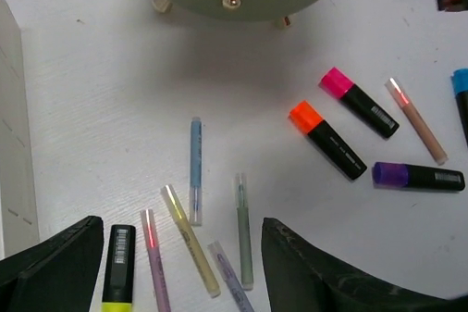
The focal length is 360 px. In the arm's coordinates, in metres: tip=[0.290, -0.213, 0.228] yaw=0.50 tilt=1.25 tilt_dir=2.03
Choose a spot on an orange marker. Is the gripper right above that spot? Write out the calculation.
Orange marker: pixel (304, 116)
Going straight down, the gripper lands at: (160, 279)
Error right in the image ~ 0.154 m
Error up in the image ~ 0.180 m
Image right, in the arm's axes = (cos(yaw), sin(yaw)) = (cos(0.50), sin(0.50)) = (0.878, 0.479)
Image up, in the arm's axes = (-sin(yaw), cos(yaw)) = (-0.479, 0.878)
Move = error right * image right + error up * image up = 0.154 * (0.878, 0.479) + 0.180 * (-0.479, 0.878) = (0.049, 0.232) m
Target = tip + move = (0.290, -0.213) + (0.049, 0.232) = (0.339, 0.019) m
Length of the move = sqrt(0.049**2 + 0.232**2) = 0.237 m
Lined up (within 0.02 m)? 0.237 >= 0.02, so no
